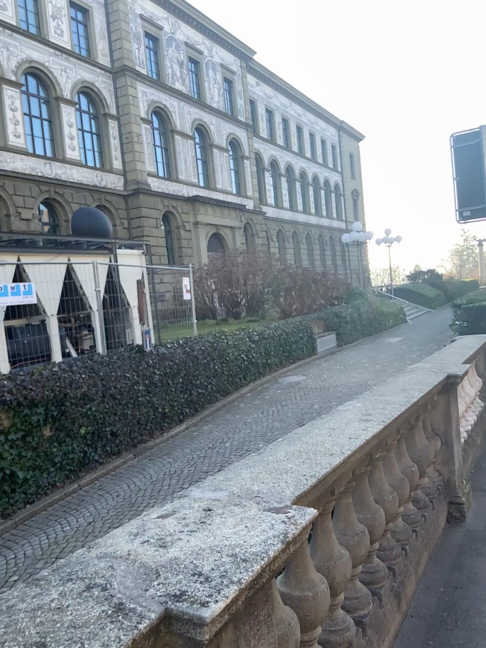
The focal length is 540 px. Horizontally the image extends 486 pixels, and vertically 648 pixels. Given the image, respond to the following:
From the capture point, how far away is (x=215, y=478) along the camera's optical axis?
1.63 metres

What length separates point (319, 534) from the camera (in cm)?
205

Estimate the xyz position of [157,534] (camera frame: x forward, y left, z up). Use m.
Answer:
(1.24, 0.19, -0.49)

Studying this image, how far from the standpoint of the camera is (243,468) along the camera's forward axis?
66.3 inches

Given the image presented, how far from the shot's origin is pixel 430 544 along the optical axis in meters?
3.27

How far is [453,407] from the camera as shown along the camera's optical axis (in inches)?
154

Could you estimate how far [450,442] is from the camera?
3861 millimetres

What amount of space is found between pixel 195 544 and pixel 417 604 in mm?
2152

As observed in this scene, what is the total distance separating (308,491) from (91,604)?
936 mm

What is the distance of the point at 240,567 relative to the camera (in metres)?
1.08

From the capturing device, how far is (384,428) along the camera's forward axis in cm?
222

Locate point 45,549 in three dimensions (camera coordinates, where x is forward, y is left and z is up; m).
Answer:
(1.23, 0.45, -0.53)

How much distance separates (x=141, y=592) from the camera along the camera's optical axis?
3.29 ft

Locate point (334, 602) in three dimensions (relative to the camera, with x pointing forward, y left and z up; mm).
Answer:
(2098, -357, -1105)
